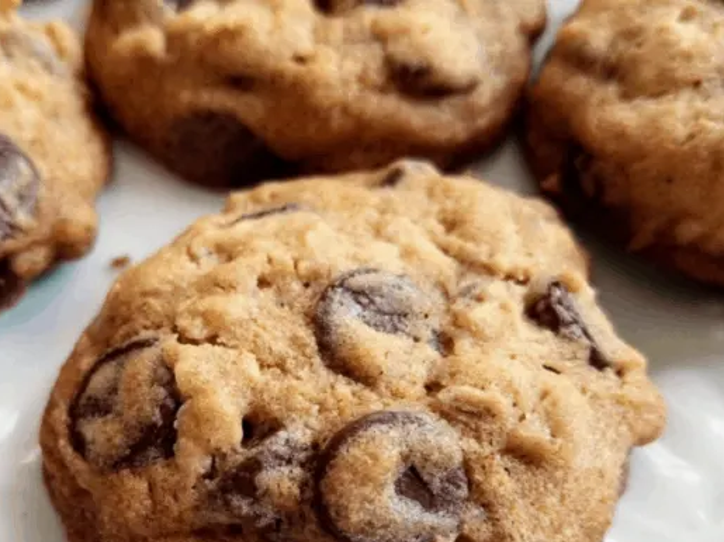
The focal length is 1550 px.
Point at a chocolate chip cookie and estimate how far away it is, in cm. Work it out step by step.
Position in the image: (353, 433)
Endpoints: (49, 487), (648, 382)
Apparent size = √((648 − 49)² + (487 − 382)²) = 608 px
Physical size ≈ 5.8 cm
Distance from the camera = focal length × physical size / apparent size = 1550 × 5.8 / 608 = 14.8 cm
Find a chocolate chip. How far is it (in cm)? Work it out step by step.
Position in the image: (392, 483)
Endpoints: (319, 514), (461, 452)
Apparent size = √((461 − 319)² + (514 − 452)²) = 155 px
Physical size ≈ 1.4 cm
Distance from the camera = focal length × physical size / apparent size = 1550 × 1.4 / 155 = 14.0 cm
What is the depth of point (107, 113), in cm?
18.2
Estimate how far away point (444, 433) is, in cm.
14.4
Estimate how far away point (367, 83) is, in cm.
17.0
